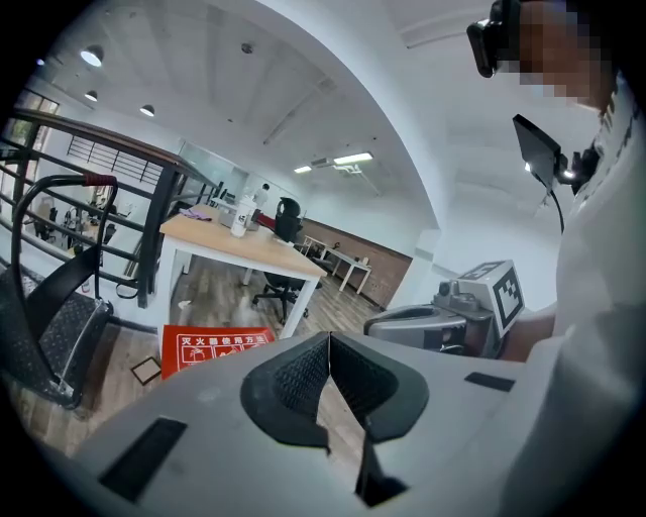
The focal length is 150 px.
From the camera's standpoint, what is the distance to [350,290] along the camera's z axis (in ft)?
13.10

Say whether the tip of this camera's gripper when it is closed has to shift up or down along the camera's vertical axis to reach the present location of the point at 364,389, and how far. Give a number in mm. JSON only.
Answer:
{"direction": "down", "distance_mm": 18}

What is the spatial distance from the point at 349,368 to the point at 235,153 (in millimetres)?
6837

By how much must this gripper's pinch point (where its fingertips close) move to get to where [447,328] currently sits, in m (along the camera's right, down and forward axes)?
(0.113, 0.018, 0.012)

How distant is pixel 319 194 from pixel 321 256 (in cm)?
285.9

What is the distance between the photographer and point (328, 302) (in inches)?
100.28

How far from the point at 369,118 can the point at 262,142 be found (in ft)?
14.50

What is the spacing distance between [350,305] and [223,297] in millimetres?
2212

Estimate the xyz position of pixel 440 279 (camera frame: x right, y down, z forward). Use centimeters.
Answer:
(225.7, 43.5, 261.0)

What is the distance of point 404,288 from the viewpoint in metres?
2.98

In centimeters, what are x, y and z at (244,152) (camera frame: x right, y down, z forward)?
(-305.7, -391.3, 468.2)

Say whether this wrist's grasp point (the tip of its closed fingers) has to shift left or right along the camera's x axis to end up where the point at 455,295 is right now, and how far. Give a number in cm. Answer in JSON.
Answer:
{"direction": "right", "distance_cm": 15.5}

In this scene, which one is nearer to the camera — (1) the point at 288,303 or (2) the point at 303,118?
(1) the point at 288,303

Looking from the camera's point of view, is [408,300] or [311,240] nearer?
[408,300]

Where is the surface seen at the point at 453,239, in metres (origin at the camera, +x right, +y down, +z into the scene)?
(2.527, -0.348, 2.525)

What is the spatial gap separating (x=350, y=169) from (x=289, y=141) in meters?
2.69

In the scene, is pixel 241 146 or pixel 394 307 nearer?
pixel 394 307

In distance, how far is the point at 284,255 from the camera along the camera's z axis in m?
0.84

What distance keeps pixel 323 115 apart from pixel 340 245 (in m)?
3.52

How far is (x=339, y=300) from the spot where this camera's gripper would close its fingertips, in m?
2.91

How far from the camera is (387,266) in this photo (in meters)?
3.62

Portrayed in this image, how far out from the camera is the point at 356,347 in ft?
0.26

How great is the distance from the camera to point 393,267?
349.9cm

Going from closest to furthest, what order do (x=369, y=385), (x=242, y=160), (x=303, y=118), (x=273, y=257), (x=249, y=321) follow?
(x=369, y=385) → (x=273, y=257) → (x=249, y=321) → (x=303, y=118) → (x=242, y=160)

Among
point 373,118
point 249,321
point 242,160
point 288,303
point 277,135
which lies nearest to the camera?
point 249,321

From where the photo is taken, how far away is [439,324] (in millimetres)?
125

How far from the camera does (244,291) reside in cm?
163.5
